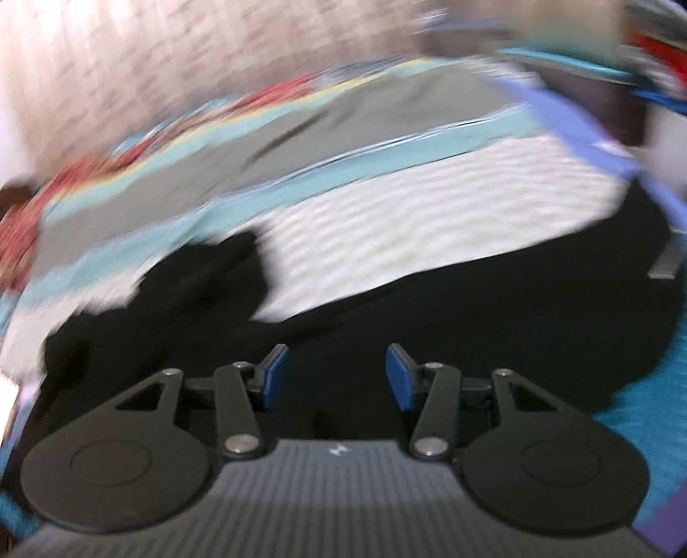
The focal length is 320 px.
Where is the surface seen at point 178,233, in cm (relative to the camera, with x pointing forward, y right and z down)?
(57.7, -31.5, -9.2)

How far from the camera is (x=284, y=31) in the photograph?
934mm

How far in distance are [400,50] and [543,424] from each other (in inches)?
54.02

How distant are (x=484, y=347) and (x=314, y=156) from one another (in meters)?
0.476

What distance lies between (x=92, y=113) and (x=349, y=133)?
1.236 metres

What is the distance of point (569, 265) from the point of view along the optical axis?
287 mm

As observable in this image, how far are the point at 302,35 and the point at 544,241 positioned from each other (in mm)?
1153

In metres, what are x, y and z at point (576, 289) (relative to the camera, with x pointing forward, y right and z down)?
(0.262, 0.244, 0.011)

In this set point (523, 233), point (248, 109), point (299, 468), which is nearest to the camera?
point (299, 468)

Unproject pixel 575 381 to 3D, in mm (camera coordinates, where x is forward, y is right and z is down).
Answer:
(203, 198, 85)

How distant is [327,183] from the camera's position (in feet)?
1.814

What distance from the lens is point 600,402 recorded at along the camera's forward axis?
0.180 metres

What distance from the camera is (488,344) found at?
0.840 ft

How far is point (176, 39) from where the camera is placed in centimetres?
86.0

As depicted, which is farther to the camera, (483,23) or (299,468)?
(483,23)

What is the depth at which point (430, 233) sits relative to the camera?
406 mm

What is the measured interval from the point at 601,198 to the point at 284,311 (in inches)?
19.32

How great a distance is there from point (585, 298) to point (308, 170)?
0.495 m

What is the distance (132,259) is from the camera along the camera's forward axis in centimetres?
57.4

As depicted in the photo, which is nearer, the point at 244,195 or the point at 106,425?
the point at 106,425

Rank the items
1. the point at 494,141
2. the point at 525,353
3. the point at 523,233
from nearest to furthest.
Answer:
the point at 525,353 → the point at 523,233 → the point at 494,141

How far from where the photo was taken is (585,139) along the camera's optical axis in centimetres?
41.6

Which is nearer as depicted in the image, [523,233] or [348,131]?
[523,233]
